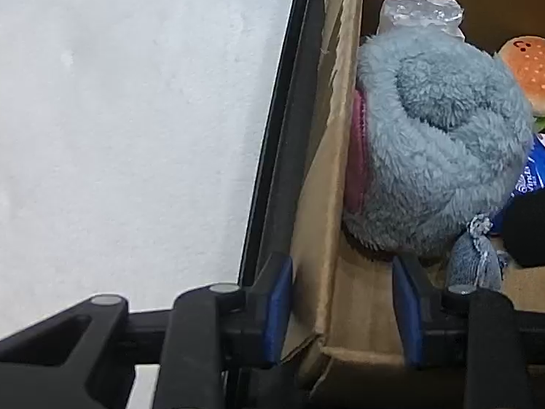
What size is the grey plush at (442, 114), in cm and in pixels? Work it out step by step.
Real span: about 8.8 cm
Opposite edges: (430, 255), (450, 37)
Apparent span = sqrt((450 - 430)^2 + (255 - 37)^2) = 219 px
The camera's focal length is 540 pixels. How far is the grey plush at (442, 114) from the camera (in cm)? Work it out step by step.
Depth = focal length * real span / apparent span = 540 * 8.8 / 219 = 21.7 cm
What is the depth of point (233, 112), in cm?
27.3
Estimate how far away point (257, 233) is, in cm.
22.3
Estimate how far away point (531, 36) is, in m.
0.282
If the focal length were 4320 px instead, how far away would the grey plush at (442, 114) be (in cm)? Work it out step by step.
Depth = focal length * real span / apparent span = 4320 * 8.8 / 219 = 173.6 cm
